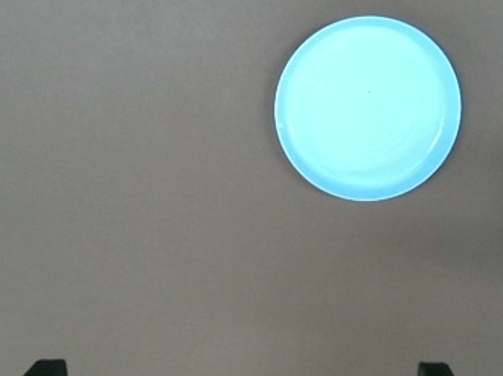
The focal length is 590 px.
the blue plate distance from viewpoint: 0.604 meters
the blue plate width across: 0.186 meters
